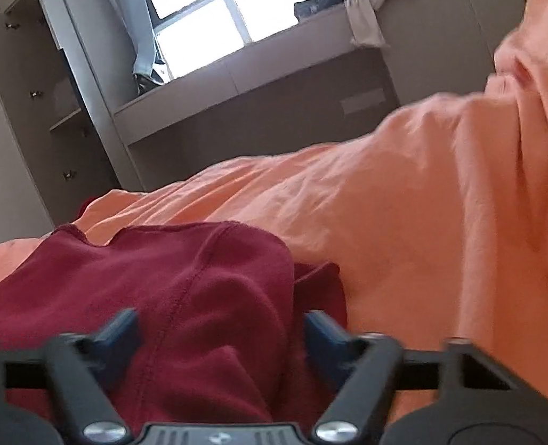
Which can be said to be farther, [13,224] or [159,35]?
[159,35]

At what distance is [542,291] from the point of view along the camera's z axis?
14.5cm

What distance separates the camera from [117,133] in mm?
1890

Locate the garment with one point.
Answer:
[207, 279]

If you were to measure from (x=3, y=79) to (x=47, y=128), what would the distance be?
1.373 feet

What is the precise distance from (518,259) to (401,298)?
6.2cm

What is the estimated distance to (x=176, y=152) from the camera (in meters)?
2.333

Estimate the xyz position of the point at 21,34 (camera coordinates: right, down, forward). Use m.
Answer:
(-1.572, -1.226, 1.941)

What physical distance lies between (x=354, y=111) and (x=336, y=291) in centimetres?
207.5

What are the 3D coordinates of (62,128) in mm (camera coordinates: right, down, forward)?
(-1298, -593, 2163)

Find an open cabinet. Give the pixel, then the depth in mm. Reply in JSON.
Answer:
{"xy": [31, 66], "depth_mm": 1994}

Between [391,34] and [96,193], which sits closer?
[391,34]

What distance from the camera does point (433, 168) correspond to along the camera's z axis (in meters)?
0.237

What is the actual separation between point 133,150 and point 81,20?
2.696ft

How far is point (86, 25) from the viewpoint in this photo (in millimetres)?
1825

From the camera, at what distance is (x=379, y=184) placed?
0.250m

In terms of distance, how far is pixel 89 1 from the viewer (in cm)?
188.6

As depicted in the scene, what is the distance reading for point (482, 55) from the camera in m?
1.390

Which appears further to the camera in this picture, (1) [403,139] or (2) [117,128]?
(2) [117,128]
